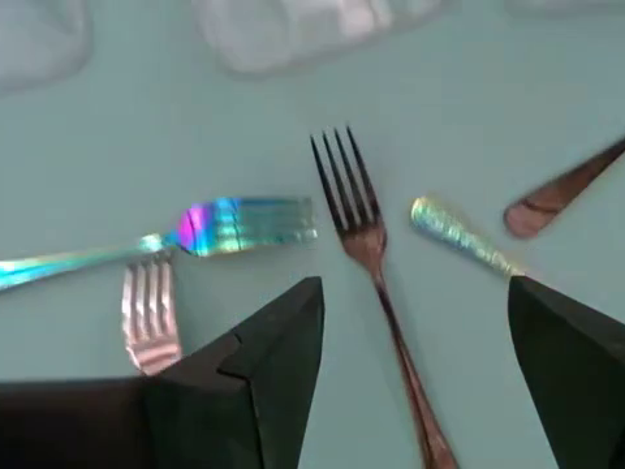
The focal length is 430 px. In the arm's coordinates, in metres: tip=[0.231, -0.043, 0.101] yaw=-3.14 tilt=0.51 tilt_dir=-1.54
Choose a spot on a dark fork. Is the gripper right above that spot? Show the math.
Dark fork: at (378, 261)
Going straight down, the gripper lands at: (403, 302)
Gap right in the image: about -0.012 m
Gap up in the image: about 0.021 m
Image right, in the arm's axes = (cos(yaw), sin(yaw)) = (cos(-3.14), sin(-3.14)) = (-1.000, -0.002)
Image up, in the arm's axes = (-sin(yaw), cos(yaw)) = (0.002, -1.000)
Move = gap right * image right + gap up * image up = -0.012 * (-1.000, -0.002) + 0.021 * (0.002, -1.000) = (0.012, -0.021) m
Target = tip + move = (0.231, -0.043) + (0.012, -0.021) = (0.243, -0.064) m
Length of the move = sqrt(0.012^2 + (-0.021)^2) = 0.024 m
Lined up (within 0.02 m)? 0.024 >= 0.02, so no
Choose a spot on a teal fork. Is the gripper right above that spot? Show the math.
Teal fork: at (145, 248)
Going straight down, the gripper lands at: (403, 302)
Gap right in the image: about -0.128 m
Gap up in the image: about 0.026 m
Image right, in the arm's axes = (cos(yaw), sin(yaw)) = (cos(-3.14), sin(-3.14)) = (-1.000, -0.002)
Image up, in the arm's axes = (-sin(yaw), cos(yaw)) = (0.002, -1.000)
Move = gap right * image right + gap up * image up = -0.128 * (-1.000, -0.002) + 0.026 * (0.002, -1.000) = (0.128, -0.026) m
Target = tip + move = (0.231, -0.043) + (0.128, -0.026) = (0.359, -0.069) m
Length of the move = sqrt(0.128^2 + (-0.026)^2) = 0.131 m
Lined up (within 0.02 m)? 0.131 >= 0.02, so no
